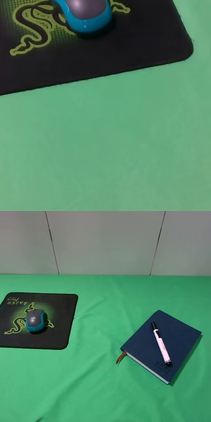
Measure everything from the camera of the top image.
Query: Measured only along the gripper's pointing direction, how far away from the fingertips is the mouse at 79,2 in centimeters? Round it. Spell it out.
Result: thirty-one centimetres
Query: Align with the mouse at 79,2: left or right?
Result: left
